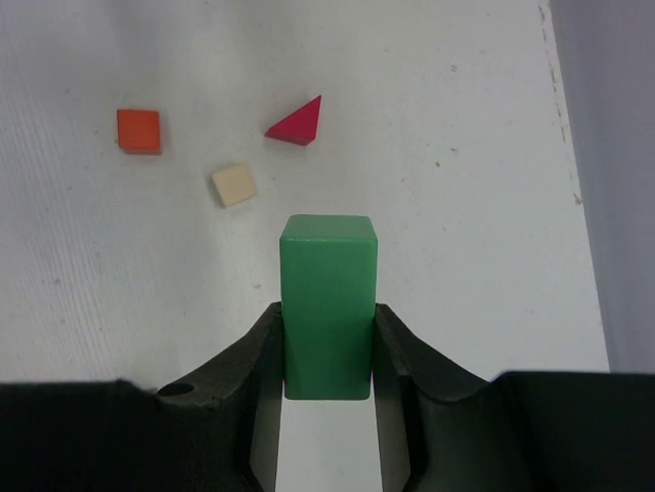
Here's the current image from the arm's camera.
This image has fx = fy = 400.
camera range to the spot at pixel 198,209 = 35.1cm
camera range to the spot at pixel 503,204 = 45.9cm
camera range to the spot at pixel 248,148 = 36.3cm
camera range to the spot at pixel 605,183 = 51.9cm
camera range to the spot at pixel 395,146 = 41.1cm
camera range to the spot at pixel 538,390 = 3.6cm
